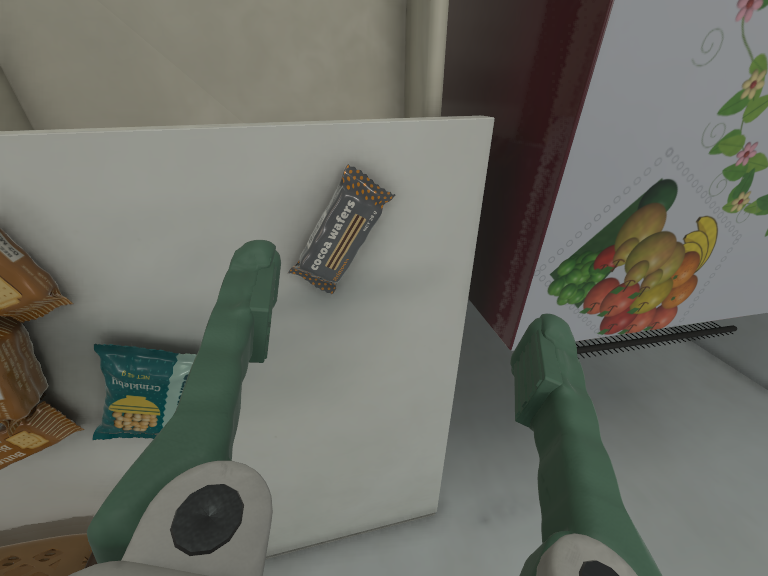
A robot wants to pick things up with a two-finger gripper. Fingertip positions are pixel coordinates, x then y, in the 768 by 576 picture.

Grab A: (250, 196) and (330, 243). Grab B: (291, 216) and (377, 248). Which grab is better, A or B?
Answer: B

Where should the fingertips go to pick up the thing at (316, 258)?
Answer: [[305, 215], [366, 247]]

